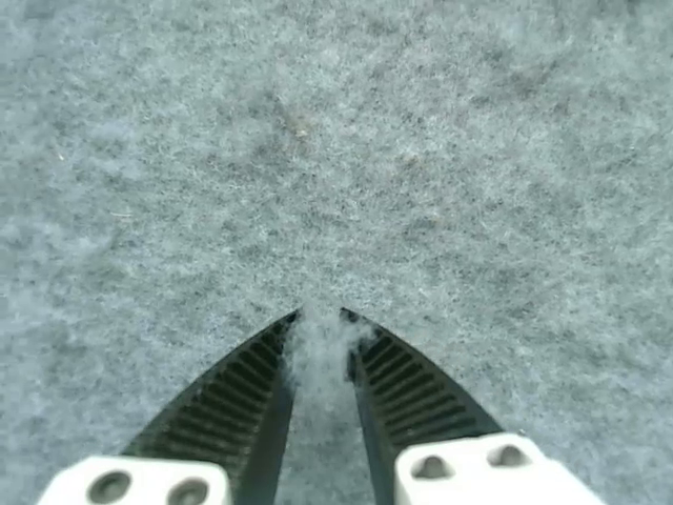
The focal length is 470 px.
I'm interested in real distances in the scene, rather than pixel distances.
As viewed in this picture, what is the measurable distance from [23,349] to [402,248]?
11.5 cm

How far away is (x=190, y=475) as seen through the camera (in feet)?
0.235

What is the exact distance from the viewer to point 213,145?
0.474 feet

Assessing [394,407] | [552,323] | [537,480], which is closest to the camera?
[537,480]

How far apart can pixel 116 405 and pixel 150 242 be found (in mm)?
48

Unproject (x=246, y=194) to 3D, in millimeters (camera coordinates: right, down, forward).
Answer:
(-27, -17, 143)

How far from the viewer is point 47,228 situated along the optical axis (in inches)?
5.63

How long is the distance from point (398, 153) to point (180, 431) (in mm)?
97

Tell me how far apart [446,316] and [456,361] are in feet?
0.043

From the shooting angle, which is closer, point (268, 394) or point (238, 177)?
point (268, 394)

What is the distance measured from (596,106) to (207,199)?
121 mm

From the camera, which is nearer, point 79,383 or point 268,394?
point 268,394

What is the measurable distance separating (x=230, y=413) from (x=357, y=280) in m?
0.059

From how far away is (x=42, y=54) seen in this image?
14.9cm

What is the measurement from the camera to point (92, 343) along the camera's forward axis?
139mm

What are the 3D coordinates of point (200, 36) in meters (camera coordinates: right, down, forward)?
(-0.042, -0.067, 0.149)

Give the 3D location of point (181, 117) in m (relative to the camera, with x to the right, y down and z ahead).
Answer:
(-0.047, -0.041, 0.146)

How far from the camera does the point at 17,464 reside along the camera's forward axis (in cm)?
13.6

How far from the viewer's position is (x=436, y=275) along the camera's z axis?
13.9 centimetres

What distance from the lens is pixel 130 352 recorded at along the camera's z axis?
0.139 m

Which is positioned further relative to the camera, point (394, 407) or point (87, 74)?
point (87, 74)

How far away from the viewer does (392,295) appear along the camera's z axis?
0.456 ft

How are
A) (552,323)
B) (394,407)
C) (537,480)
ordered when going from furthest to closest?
1. (552,323)
2. (394,407)
3. (537,480)
